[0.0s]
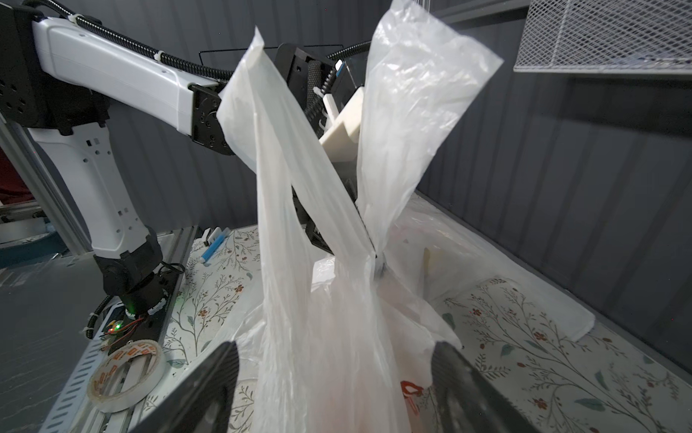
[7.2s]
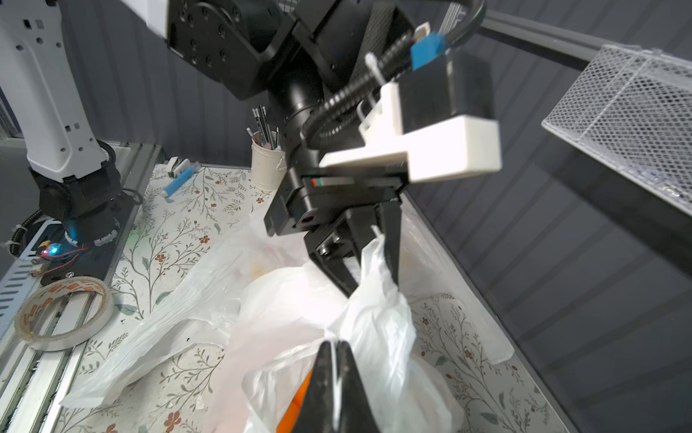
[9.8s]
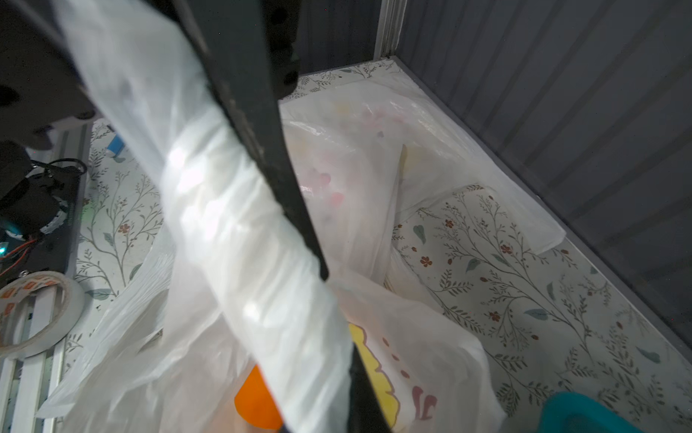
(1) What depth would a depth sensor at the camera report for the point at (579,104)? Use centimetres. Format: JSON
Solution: {"answer_cm": 38.8}
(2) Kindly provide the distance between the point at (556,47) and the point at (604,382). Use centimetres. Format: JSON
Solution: {"answer_cm": 43.4}
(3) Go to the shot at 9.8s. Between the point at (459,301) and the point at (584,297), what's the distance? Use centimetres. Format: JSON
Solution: {"answer_cm": 17.8}
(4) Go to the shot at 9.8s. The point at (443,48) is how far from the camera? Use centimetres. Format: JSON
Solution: {"answer_cm": 58.5}
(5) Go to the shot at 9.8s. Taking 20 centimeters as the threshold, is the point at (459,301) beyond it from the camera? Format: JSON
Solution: {"answer": true}
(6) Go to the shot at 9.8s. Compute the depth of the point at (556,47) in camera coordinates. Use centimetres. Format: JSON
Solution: {"answer_cm": 39.2}
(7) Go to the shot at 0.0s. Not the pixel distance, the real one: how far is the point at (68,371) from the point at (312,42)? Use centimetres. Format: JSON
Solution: {"answer_cm": 80.9}
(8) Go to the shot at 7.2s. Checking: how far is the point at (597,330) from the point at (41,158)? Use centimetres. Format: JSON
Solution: {"answer_cm": 84.5}
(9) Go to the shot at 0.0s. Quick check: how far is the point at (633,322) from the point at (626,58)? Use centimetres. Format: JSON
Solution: {"answer_cm": 38.1}
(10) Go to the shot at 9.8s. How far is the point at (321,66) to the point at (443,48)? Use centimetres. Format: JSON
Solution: {"answer_cm": 32.0}
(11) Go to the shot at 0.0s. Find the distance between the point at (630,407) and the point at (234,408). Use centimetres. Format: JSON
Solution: {"answer_cm": 50.6}
